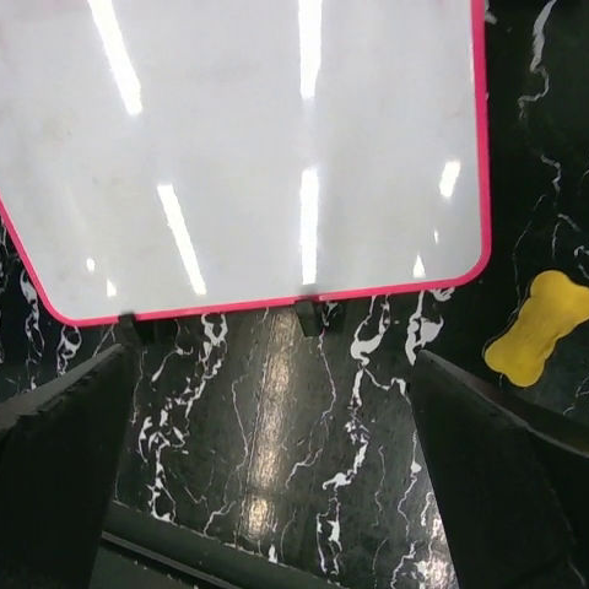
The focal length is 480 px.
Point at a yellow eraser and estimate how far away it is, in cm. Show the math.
Location: (558, 303)
Edges: (508, 378), (573, 282)
Size in pixels = sqrt((573 - 508)^2 + (378 - 282)^2) = 116 px
True size: about 7.1 cm
Depth = focal length * true size / size in pixels = 480 * 7.1 / 116 = 29.4 cm
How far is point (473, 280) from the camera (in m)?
0.332
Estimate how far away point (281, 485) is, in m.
0.377
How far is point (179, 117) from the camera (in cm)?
30.3
